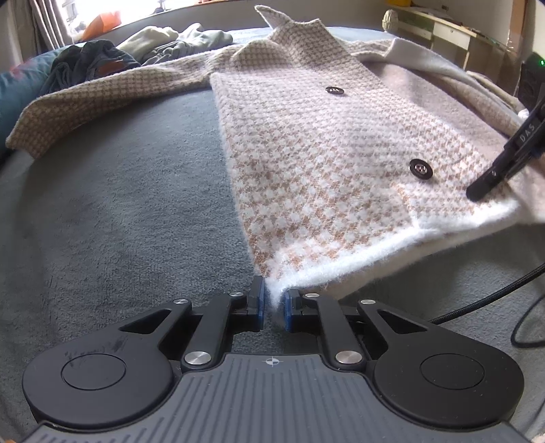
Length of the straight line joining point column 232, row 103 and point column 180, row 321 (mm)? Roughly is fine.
267 mm
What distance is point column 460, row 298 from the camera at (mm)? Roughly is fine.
151 mm
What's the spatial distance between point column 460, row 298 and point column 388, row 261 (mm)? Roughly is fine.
79 mm
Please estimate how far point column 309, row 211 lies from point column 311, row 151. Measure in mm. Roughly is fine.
70 mm
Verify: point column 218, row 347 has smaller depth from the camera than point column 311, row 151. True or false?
true
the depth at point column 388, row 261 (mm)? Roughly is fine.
145 mm
